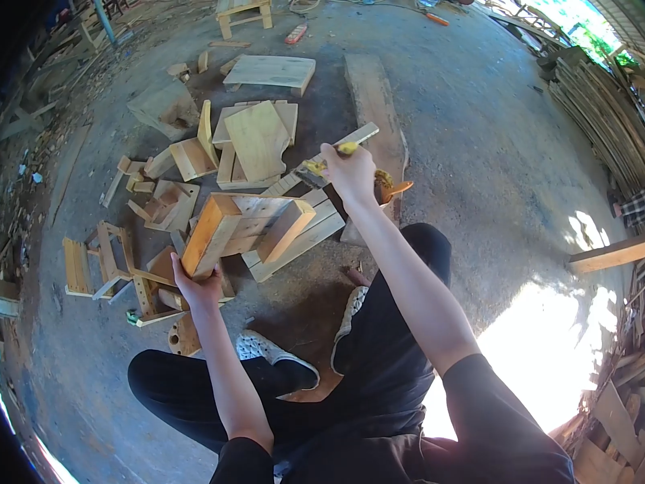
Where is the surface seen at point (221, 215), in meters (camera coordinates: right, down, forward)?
(-0.169, -0.044, 0.390)

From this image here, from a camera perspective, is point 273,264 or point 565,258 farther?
point 565,258

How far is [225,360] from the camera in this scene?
1.323ft

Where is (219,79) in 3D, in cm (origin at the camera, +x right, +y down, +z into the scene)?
(-53.2, -80.5, 96.3)

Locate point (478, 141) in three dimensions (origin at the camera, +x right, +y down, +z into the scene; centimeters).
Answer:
(73.5, -49.7, 95.5)

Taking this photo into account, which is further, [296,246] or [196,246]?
[296,246]

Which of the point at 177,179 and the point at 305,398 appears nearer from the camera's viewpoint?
the point at 305,398

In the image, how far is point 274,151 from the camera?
791mm

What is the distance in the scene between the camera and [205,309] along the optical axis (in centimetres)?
43.7

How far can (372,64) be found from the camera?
0.932 meters

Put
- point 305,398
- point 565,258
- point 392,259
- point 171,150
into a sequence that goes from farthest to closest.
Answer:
point 565,258
point 171,150
point 305,398
point 392,259

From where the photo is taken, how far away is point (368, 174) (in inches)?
14.36

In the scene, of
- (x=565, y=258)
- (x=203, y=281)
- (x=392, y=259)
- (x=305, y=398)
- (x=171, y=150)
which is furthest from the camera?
(x=565, y=258)

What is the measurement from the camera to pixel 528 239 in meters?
0.871

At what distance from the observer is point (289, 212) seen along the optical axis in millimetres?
614

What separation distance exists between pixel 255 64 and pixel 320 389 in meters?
1.365

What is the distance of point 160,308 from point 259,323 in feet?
1.235

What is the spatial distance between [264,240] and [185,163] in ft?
1.526

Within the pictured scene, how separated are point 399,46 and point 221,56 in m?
1.028

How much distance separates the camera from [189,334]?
674 mm

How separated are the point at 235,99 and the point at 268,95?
0.515 ft

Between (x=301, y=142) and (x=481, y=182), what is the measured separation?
2.589 feet

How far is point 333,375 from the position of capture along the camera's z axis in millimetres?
710
